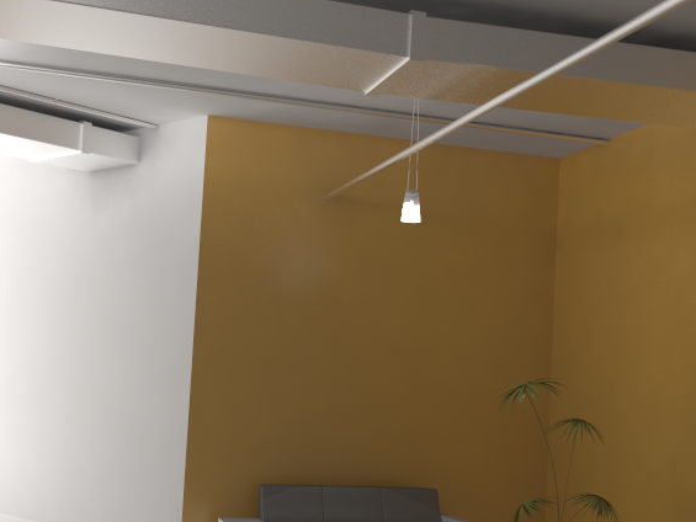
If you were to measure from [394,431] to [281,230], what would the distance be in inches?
96.9

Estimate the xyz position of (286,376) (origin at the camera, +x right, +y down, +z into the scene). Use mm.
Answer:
(-642, 1204, 11379)

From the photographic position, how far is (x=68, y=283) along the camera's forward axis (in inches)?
507

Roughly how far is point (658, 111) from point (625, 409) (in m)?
3.36

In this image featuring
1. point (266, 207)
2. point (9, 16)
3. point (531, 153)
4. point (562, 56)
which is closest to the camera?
point (9, 16)

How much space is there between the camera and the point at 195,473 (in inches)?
434

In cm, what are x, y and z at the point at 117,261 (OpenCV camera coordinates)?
(-256, 1, 1223)

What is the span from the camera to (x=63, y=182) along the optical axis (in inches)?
520

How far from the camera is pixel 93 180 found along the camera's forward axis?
12.8 metres

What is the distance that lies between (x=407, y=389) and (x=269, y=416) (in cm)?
154

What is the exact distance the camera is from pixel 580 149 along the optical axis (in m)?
12.0

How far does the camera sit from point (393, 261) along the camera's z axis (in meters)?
11.8

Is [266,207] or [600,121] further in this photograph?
[266,207]

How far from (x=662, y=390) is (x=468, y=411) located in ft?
8.18

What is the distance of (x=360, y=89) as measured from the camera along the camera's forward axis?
8.22 m

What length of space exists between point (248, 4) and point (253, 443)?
5452 millimetres

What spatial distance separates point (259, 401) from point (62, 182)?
397 cm

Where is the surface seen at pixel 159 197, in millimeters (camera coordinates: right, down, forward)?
(-2024, -678, 11825)

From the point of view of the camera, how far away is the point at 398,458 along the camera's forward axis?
11632mm

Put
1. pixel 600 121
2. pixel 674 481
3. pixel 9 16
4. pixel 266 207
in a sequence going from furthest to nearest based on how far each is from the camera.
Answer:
1. pixel 266 207
2. pixel 600 121
3. pixel 674 481
4. pixel 9 16

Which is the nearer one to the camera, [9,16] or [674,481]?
[9,16]

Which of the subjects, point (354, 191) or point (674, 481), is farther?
point (354, 191)

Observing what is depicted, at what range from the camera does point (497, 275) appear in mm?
12144
